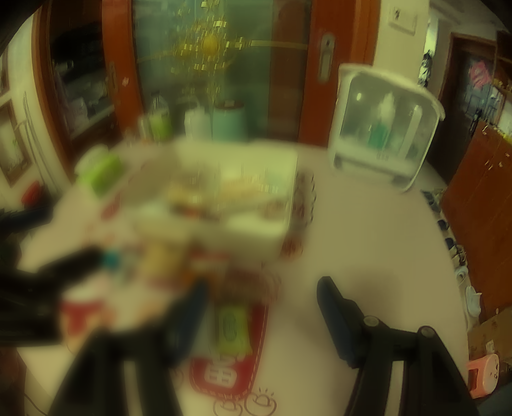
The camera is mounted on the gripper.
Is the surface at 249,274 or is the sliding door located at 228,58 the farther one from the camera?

sliding door located at 228,58

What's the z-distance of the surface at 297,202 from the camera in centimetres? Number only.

45.8

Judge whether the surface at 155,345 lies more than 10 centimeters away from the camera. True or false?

False

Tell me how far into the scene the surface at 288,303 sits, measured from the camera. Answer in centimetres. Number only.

29.4

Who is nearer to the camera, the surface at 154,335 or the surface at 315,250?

surface at 154,335

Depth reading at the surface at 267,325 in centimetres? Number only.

26.8

